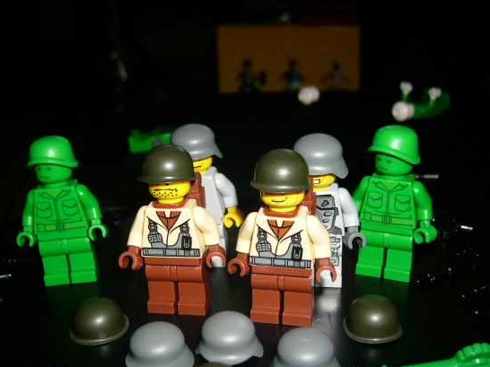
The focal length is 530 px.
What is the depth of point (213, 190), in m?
0.15
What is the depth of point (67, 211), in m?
0.14
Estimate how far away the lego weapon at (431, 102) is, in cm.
34.3
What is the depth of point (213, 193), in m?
0.15
